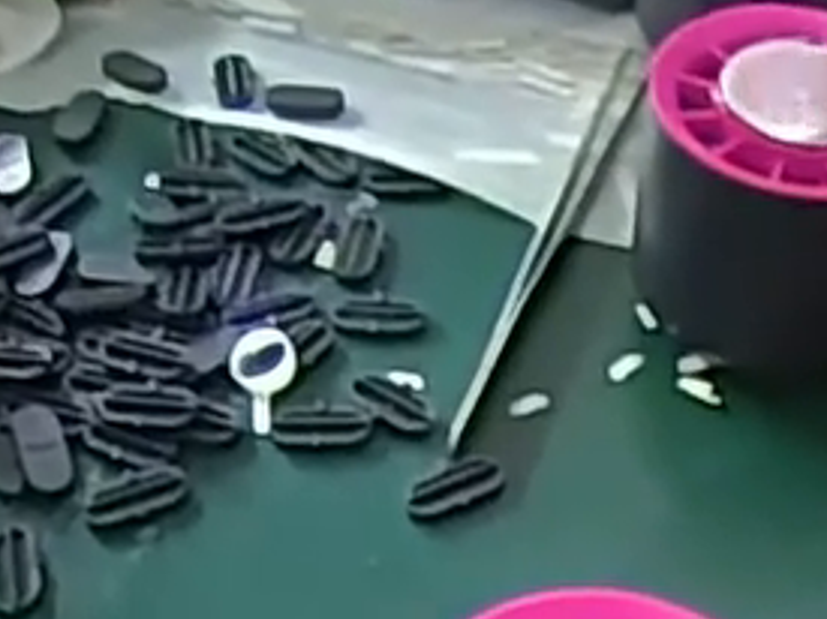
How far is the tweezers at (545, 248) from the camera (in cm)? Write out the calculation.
Edge pixels: (643, 52), (447, 449)
Real span across the view: about 9.7 cm
Apparent span = sqrt((643 - 447)^2 + (449 - 52)^2) = 443 px
Focal length: about 1790 px
Distance from the camera = focal length * real span / apparent span = 1790 * 9.7 / 443 = 39.2 cm
